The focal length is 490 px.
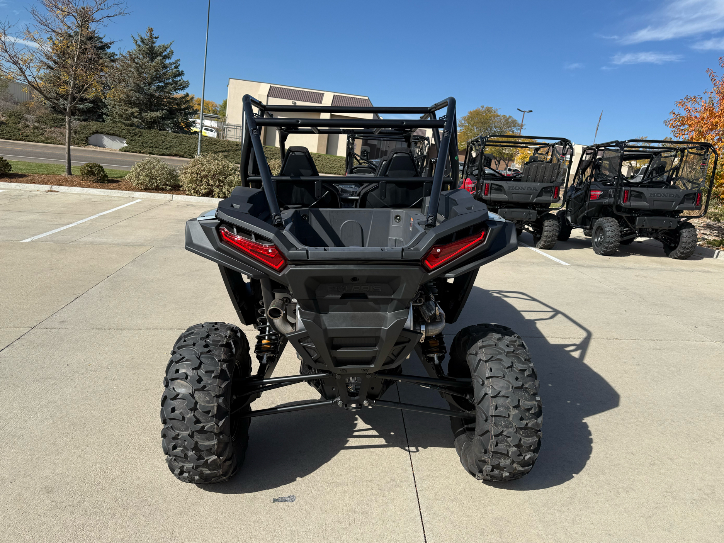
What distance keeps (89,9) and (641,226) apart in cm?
1397

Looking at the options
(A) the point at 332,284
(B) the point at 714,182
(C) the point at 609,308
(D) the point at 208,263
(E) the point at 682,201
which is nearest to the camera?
(A) the point at 332,284

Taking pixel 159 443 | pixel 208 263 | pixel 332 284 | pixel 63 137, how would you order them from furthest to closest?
pixel 63 137 > pixel 208 263 > pixel 159 443 > pixel 332 284

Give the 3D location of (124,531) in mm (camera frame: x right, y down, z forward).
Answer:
(-1024, 1124, 2133)

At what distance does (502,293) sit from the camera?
6229mm

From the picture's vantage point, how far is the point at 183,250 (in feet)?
24.1

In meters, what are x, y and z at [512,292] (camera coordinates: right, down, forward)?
(1.92, 0.27, 6.29)

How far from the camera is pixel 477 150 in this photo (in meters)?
10.4

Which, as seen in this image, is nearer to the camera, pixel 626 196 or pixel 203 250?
pixel 203 250

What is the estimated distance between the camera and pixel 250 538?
2.14 m

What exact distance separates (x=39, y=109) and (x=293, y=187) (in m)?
34.8

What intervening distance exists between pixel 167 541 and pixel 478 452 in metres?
1.44

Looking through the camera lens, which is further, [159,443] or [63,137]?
[63,137]

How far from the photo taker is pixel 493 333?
256cm

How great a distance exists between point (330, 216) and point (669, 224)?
856cm

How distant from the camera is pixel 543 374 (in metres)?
3.90

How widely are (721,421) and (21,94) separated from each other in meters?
49.7

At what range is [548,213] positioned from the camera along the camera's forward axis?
10.3m

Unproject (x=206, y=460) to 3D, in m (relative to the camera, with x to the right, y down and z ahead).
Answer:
(-0.71, 0.86, 2.24)

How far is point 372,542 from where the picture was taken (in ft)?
7.06

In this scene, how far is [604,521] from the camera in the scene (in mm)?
2341

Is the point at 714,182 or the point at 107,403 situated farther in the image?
the point at 714,182

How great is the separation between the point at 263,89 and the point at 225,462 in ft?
135
